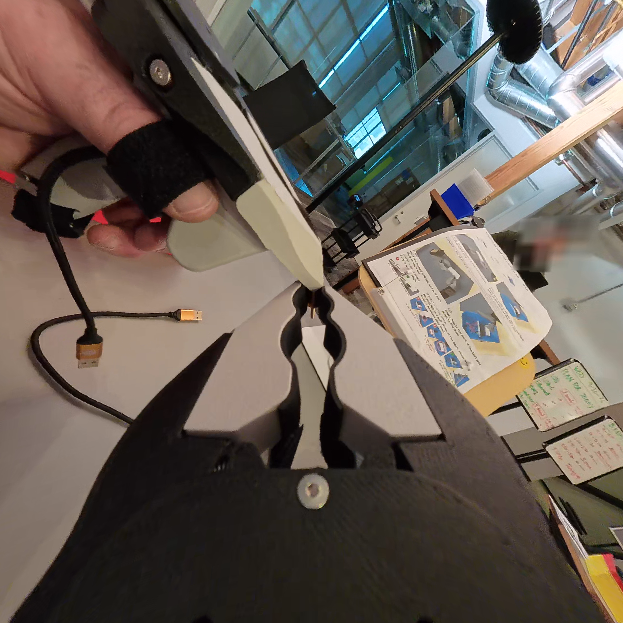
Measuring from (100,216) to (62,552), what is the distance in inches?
13.58

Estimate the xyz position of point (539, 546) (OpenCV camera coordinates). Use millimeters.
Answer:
(40, 41, 46)

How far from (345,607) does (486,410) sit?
51.6cm

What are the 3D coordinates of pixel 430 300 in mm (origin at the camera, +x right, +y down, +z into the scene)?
(226, -21, 495)

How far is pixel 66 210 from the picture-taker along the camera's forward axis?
126 millimetres

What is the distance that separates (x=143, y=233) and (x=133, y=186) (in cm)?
4.4

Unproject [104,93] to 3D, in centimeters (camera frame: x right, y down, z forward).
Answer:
(-6.5, -6.9, 8.2)

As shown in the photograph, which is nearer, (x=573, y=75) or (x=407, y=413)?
(x=407, y=413)

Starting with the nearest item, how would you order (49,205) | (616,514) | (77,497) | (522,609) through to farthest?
(522,609) → (49,205) → (77,497) → (616,514)

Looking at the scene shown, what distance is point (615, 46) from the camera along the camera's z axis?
1753 mm

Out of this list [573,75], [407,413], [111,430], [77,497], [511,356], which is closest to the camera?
[407,413]

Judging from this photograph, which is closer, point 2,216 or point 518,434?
point 2,216

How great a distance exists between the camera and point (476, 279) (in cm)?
52.5

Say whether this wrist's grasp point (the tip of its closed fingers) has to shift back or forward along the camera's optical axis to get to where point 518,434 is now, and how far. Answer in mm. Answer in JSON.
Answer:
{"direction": "forward", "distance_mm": 4007}

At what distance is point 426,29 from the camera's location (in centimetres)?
410.0

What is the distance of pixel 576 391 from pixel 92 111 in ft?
6.006

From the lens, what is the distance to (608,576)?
4.712ft

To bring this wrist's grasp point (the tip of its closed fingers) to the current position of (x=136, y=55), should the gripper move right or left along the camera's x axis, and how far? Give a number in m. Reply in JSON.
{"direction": "left", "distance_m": 0.049}

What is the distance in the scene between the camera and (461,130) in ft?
13.618

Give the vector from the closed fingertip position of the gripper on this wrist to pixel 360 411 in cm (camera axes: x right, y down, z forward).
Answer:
(1.2, 4.1, -8.4)

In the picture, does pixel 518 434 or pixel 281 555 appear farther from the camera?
pixel 518 434

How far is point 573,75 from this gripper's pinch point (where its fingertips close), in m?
3.576

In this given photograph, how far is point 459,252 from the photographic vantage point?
0.540m

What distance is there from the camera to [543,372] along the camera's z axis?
1288mm

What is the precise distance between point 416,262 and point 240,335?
49.3 cm

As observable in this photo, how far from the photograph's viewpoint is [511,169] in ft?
7.460

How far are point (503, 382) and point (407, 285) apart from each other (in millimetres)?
238
